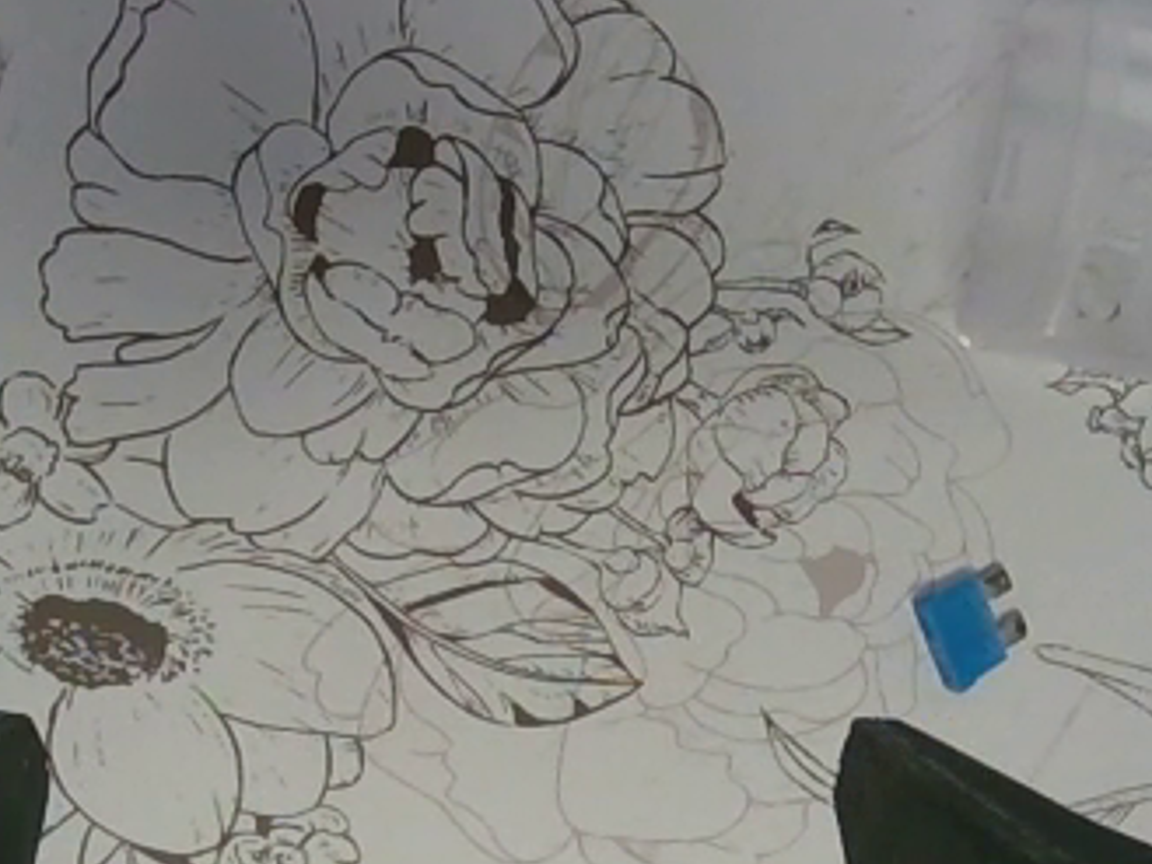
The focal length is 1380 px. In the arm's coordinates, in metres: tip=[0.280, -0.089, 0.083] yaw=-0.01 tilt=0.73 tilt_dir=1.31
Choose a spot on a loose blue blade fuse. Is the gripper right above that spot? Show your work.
Loose blue blade fuse: pixel (964, 634)
Where the gripper would land: (309, 604)
Gap right in the image ≈ 0.120 m
Gap up in the image ≈ -0.011 m
Image right, in the arm's axes = (cos(yaw), sin(yaw)) = (cos(-0.01), sin(-0.01)) = (1.000, -0.010)
Image up, in the arm's axes = (-sin(yaw), cos(yaw)) = (0.010, 1.000)
Move = gap right · image right + gap up · image up = 0.120 · (1.000, -0.010) + (-0.011) · (0.010, 1.000) = (0.120, -0.012) m
Target = tip + move = (0.280, -0.089) + (0.120, -0.012) = (0.400, -0.101) m
Length of the move = √(0.120² + (-0.012)²) = 0.121 m
Lined up (within 0.02 m)? 0.121 ≥ 0.02, so no
